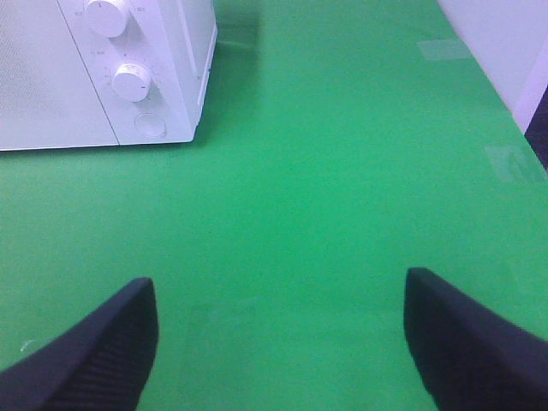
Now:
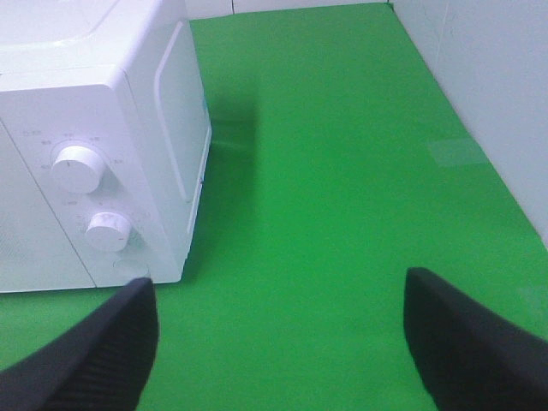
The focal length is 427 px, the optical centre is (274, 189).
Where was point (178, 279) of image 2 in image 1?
[190, 139]
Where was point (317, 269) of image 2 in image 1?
[311, 137]
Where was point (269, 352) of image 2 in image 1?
[269, 193]
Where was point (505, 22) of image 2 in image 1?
out of view
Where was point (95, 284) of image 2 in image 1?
[118, 142]
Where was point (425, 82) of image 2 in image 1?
out of view
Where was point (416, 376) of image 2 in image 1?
on the gripper
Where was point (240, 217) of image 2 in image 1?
[243, 98]
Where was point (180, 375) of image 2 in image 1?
[194, 207]
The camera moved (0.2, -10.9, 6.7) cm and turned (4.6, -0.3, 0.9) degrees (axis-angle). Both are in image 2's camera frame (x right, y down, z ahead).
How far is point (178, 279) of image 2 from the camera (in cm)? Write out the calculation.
Match in image 1: (190, 139)
Lens distortion: small
Without the rotation = (190, 139) rotated by (-4.6, 0.3, -0.9) degrees = (192, 175)
Parallax in y = 175 − 279 = -104 px
Pixels from centre = 175 − 189 = -14 px
Depth = (focal length × move down − pixels from centre × move ahead) ÷ parallax = (427 × (-10.9) − (-14) × 6.7) ÷ (-104) = (-4654.3 − (-93.8)) ÷ (-104) = -4560.5 ÷ (-104) = 43.9 cm
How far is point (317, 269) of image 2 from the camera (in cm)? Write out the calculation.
Match in image 1: (311, 137)
Lens distortion: small
Without the rotation = (311, 137) rotated by (-4.6, 0.3, -0.9) degrees = (312, 171)
Parallax in y = 171 − 269 = -98 px
Pixels from centre = 171 − 189 = -18 px
Depth = (focal length × move down − pixels from centre × move ahead) ÷ parallax = (427 × (-10.9) − (-18) × 6.7) ÷ (-98) = (-4654.3 − (-120.6)) ÷ (-98) = -4533.7 ÷ (-98) = 46.3 cm
